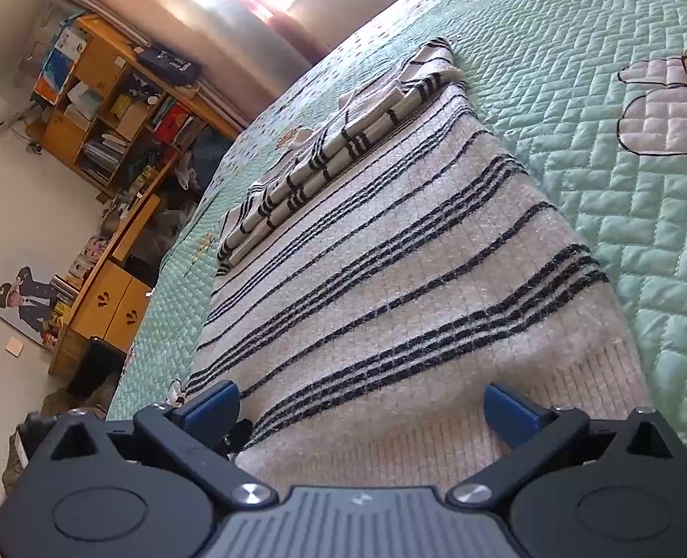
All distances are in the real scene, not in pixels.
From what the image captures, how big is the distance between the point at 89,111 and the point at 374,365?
265.6 cm

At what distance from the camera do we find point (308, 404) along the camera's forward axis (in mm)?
218

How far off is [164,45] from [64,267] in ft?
4.980

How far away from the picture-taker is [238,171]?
3.520 ft

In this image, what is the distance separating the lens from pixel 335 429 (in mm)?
192

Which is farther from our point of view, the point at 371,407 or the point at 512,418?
the point at 371,407

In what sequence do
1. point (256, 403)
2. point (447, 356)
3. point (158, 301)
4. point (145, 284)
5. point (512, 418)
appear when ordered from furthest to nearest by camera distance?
point (145, 284), point (158, 301), point (256, 403), point (447, 356), point (512, 418)

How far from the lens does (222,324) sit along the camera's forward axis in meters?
0.389

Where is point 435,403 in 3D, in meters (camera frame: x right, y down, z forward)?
(0.041, 0.056, 0.160)

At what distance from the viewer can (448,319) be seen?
18.1 cm

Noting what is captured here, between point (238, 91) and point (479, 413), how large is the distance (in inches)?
97.99

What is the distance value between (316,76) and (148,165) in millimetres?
1469

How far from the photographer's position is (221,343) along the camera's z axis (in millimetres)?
365

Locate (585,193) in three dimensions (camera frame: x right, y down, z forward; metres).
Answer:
(0.126, -0.047, 0.165)

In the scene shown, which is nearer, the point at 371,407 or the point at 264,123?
the point at 371,407

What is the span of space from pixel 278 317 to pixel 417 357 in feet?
0.495

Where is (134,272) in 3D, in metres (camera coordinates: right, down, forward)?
(-1.032, -0.043, 1.659)

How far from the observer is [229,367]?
0.318m

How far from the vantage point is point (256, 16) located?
1893 millimetres

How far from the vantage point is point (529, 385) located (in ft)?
0.438

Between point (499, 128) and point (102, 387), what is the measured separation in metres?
1.468

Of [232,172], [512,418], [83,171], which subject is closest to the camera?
[512,418]

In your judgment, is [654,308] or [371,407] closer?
[654,308]
